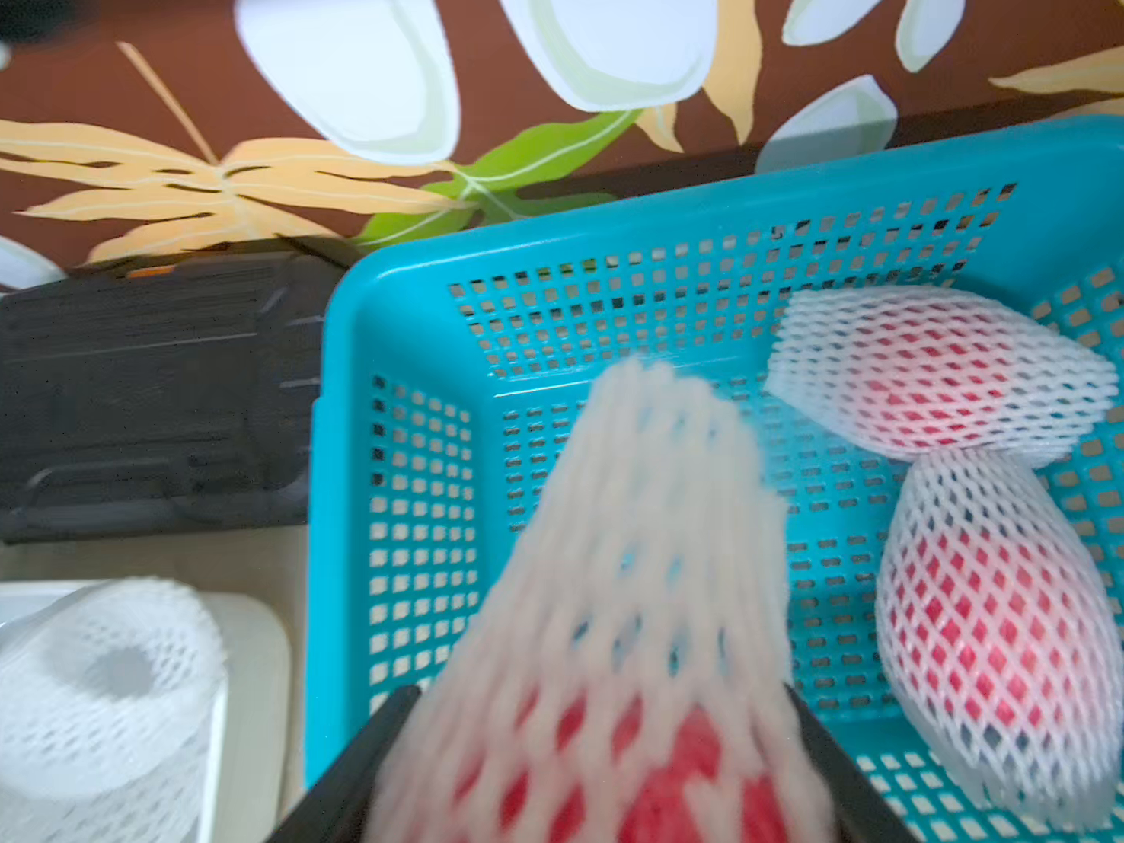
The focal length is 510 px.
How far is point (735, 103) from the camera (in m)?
0.236
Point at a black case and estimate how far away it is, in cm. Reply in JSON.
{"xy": [128, 402], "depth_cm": 27.4}
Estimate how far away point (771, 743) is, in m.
0.067
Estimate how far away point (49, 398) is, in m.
0.282
